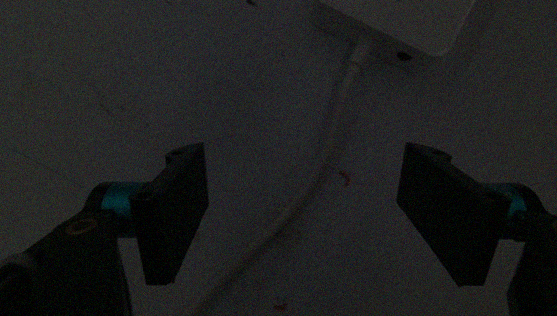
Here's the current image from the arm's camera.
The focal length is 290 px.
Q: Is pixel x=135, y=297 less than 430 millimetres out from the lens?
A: Yes.
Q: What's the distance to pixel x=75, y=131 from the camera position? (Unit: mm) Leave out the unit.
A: 199
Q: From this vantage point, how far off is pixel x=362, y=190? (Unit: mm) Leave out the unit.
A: 190
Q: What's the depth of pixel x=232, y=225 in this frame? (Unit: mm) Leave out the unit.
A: 193
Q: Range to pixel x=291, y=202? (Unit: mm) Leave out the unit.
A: 188
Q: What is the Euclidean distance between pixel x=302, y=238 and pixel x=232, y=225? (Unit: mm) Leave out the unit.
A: 48
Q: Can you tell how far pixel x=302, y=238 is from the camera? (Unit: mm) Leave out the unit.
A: 191
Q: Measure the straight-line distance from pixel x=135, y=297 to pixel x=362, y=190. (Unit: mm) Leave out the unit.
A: 172
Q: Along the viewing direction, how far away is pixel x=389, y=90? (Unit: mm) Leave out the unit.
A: 190
